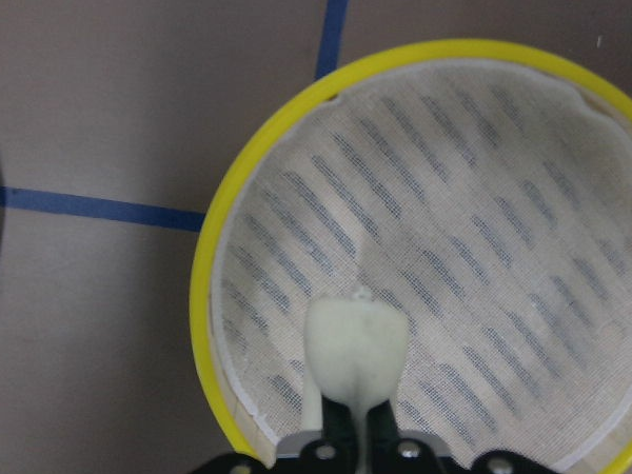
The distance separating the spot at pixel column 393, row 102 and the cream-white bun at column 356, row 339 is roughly eleven centimetres.
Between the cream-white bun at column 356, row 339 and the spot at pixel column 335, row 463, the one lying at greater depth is the cream-white bun at column 356, row 339.
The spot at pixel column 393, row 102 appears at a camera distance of twenty-one centimetres.
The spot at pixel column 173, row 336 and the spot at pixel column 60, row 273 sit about six centimetres from each other.
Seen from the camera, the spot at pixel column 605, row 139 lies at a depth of twenty-one centimetres.
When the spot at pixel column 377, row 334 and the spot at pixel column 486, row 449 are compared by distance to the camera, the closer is the spot at pixel column 377, row 334.
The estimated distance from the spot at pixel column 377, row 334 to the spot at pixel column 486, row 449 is thirteen centimetres.
